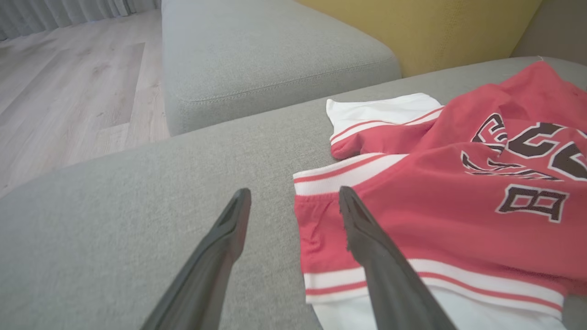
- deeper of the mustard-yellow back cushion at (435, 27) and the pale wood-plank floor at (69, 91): pale wood-plank floor
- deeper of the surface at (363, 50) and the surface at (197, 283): surface at (363, 50)
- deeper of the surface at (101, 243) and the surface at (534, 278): surface at (101, 243)
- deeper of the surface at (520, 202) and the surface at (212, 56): surface at (212, 56)
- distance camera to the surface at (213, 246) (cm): 7.4
